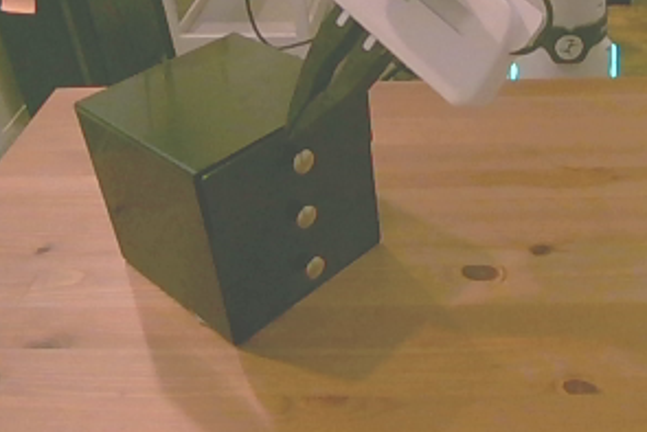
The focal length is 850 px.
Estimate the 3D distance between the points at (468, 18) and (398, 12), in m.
0.049
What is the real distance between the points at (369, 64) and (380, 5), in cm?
4.1
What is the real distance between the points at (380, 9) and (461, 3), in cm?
5.7
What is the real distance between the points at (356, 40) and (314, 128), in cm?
7.4
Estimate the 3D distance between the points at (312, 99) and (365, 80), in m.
0.039
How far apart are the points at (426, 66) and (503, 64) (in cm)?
4.9
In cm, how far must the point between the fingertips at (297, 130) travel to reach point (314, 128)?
1.4
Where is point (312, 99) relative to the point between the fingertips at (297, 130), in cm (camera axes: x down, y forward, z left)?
-2.1, -1.9, -1.4
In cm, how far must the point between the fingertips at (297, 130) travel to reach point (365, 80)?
6.4
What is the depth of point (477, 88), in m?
0.525
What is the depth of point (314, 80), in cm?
58.7
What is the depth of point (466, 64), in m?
0.528
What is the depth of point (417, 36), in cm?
54.3
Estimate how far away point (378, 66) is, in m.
0.583
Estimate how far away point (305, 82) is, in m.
0.590
